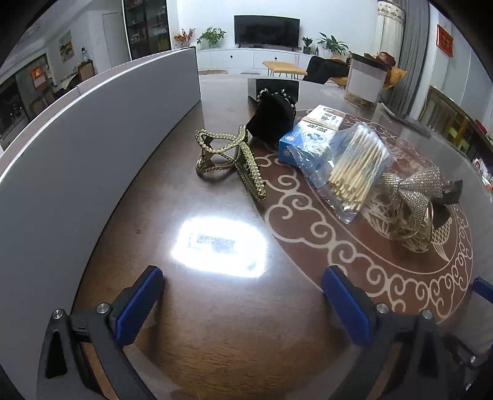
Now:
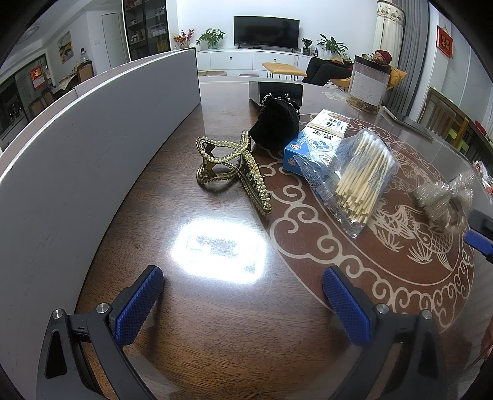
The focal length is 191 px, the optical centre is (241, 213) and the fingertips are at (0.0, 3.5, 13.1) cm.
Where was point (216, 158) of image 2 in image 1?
[214, 149]
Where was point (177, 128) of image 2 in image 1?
[178, 124]
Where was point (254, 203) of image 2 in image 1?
[249, 190]
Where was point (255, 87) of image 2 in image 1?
[253, 84]
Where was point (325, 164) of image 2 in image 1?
[318, 154]
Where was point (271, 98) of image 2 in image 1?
[267, 93]
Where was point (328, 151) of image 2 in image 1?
[322, 142]
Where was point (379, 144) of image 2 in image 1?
[373, 137]
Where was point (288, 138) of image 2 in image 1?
[283, 131]
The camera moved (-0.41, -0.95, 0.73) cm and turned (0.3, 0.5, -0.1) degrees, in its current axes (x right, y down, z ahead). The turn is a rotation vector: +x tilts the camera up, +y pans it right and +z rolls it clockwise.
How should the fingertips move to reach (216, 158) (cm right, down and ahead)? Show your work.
Same point in image 1: (214, 149)
Lens distortion: small
Without the rotation = (214, 149) rotated by (-0.3, -0.5, 0.1) degrees = (212, 150)
Disparity in y = 150 - 158 = -8 px, too small to triangulate
Estimated depth ≈ 14.1 cm
Right of the camera ≈ -1.9 cm
Down from the camera ≈ -4.2 cm
From the fingertips = (right, down, depth) - fingertips = (-1.9, -4.2, 14.1) - (0.0, 3.5, 13.1) = (-1.9, -7.7, 1.0) cm
Between the fingers? no
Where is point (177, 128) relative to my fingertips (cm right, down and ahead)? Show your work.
Same point in image 1: (178, 124)
Lens distortion: too large to triangulate
Estimated depth ≈ 23.1 cm
Right of the camera ≈ -8.6 cm
Down from the camera ≈ -11.6 cm
From the fingertips = (right, down, depth) - fingertips = (-8.6, -11.6, 23.1) - (0.0, 3.5, 13.1) = (-8.6, -15.1, 10.0) cm
Between the fingers? no
